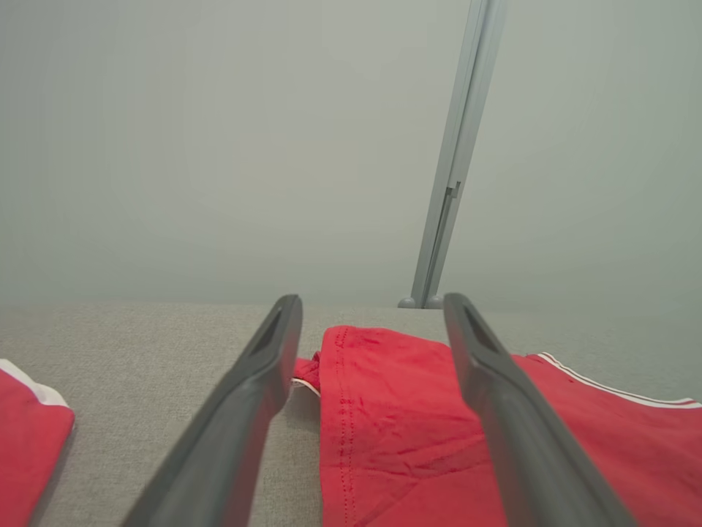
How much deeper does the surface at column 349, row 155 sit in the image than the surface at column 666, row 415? By about 35.9 cm.
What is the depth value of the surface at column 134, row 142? Somewhere near 58.7 cm.
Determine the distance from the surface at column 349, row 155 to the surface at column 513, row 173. About 34.0 cm.
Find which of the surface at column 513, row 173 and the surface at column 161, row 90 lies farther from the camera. The surface at column 513, row 173, I'd say.
